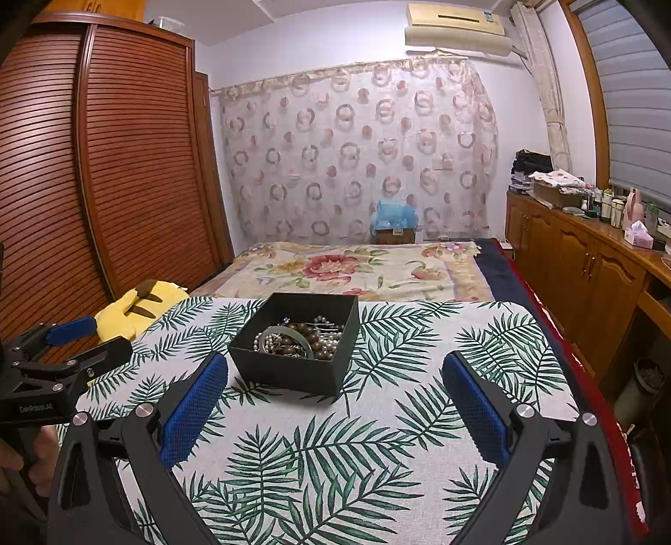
* **farther item, pixel (290, 179) vs pixel (461, 145):** pixel (290, 179)
* **measured distance pixel (290, 179) to pixel (196, 473):** 2.21 m
* **depth difference (pixel (559, 273) farther than pixel (435, 450)):** 0.95 m
* **nearer of pixel (408, 173) and pixel (130, 137):** pixel (130, 137)
* **pixel (196, 473) distance from viewpoint:** 0.18 m
